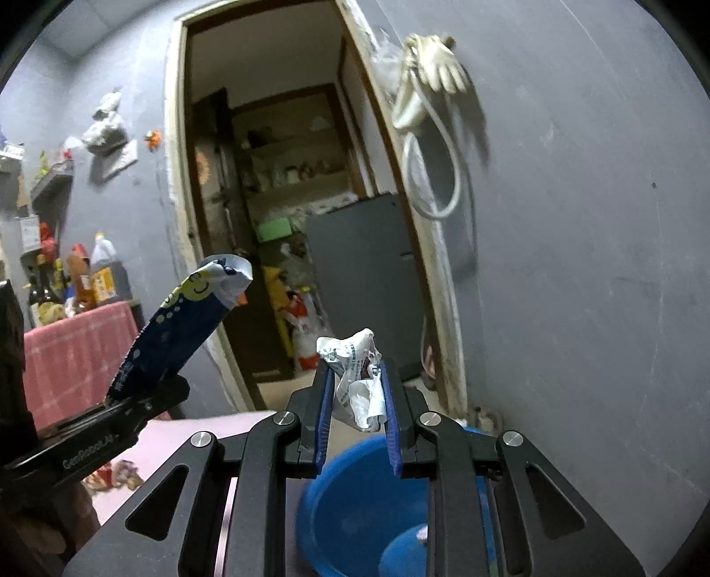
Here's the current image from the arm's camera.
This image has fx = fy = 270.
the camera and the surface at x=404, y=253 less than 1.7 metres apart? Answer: yes
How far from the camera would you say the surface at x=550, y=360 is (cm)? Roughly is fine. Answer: Depth: 50 centimetres.
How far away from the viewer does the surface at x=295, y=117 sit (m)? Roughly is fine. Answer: Roughly 1.80 metres.
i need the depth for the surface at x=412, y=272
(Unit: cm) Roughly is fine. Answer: The surface at x=412, y=272 sits about 117 centimetres away.
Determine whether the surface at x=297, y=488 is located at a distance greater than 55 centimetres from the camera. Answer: no
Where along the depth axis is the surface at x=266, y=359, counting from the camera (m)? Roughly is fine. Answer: The surface at x=266, y=359 sits about 1.61 metres away.
